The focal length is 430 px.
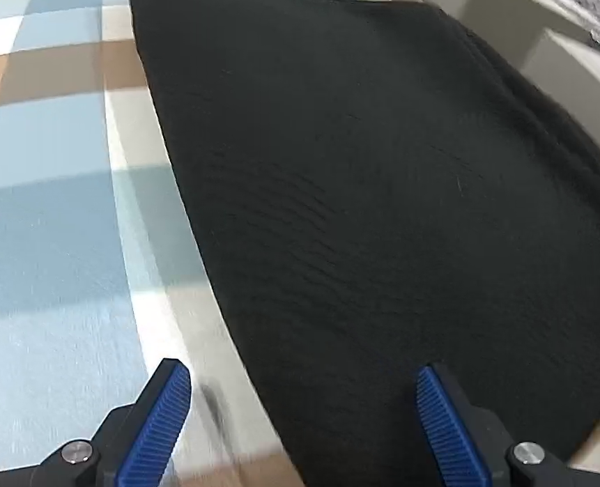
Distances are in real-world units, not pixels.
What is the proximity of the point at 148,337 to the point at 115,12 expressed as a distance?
0.934 feet

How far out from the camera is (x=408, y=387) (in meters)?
0.146

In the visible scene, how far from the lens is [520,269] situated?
0.200 m

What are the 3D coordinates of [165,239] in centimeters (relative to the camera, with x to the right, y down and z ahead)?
(-5.6, -0.2, 17.3)

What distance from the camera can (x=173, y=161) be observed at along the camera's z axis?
0.188m

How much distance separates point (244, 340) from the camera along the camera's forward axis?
0.146 m

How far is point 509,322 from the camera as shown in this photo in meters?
0.178

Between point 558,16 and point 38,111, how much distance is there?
120.3 centimetres

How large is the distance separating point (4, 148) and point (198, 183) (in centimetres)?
11.1

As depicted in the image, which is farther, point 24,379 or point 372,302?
point 372,302

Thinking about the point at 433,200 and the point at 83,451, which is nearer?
the point at 83,451

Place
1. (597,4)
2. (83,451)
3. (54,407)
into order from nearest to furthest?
(83,451) < (54,407) < (597,4)

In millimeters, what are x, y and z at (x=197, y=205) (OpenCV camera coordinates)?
(-42, -16, 172)

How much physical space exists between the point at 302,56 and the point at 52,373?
222 millimetres

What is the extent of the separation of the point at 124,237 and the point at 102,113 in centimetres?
9.1

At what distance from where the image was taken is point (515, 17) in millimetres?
859

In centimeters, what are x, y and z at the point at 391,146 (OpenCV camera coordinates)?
(4.9, -5.2, 22.6)

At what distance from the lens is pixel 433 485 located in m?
0.125

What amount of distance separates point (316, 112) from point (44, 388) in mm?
181

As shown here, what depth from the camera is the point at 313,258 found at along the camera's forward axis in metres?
0.166

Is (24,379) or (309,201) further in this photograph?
(309,201)

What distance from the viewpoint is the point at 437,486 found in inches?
4.93

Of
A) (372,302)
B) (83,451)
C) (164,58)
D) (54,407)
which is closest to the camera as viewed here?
(83,451)
